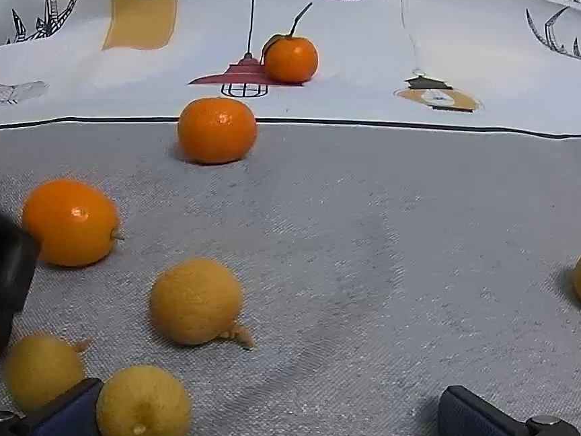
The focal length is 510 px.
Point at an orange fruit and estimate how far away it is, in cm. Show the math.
Location: (215, 130)
Endpoints: (177, 130), (256, 130)
Apparent size = 256 − 177 = 79 px
Real size ≈ 4.0 cm
Distance = focal length × real size / apparent size = 510 × 4.0 / 79 = 25.8 cm
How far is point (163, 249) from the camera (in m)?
0.201
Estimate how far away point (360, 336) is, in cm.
16.7
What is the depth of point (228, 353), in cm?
16.1
